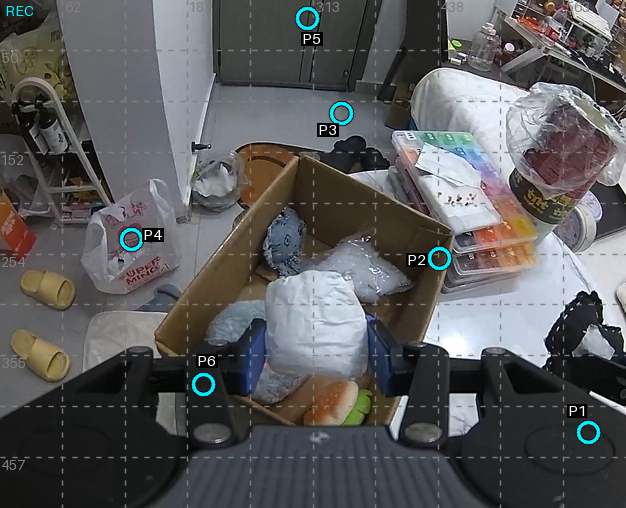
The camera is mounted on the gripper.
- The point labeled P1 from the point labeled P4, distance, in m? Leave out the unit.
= 1.096
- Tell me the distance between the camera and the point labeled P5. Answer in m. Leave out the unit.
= 1.468
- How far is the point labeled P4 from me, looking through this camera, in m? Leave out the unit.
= 0.969
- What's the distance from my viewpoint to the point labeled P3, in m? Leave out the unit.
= 1.704
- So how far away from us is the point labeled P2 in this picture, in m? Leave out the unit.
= 0.293
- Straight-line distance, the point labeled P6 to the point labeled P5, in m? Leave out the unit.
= 1.813
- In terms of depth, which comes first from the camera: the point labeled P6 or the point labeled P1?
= point labeled P1
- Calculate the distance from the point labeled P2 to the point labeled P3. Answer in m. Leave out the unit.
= 1.579
